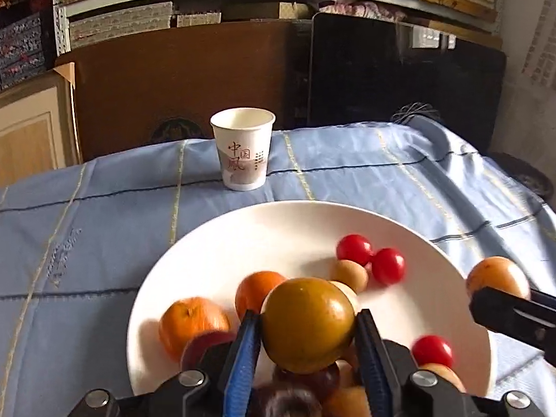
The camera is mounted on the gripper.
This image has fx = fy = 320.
- Which of these is tinier in real life, the paper cup at [243, 149] or the greenish-brown round fruit at [309, 324]?
= greenish-brown round fruit
- With the greenish-brown round fruit at [309, 324] as the goal, is the required motion of the white plate at [218, 257] to the left or to the right in the image?
= right
- Starting from the paper cup at [243, 149], which way in the image do you go to reach the greenish-brown round fruit at [309, 324]: up or down?
= down
- hey, quick one: if someone slid the paper cup at [243, 149] over to the greenish-brown round fruit at [309, 324], would it be getting closer to the camera or farther from it?
= closer
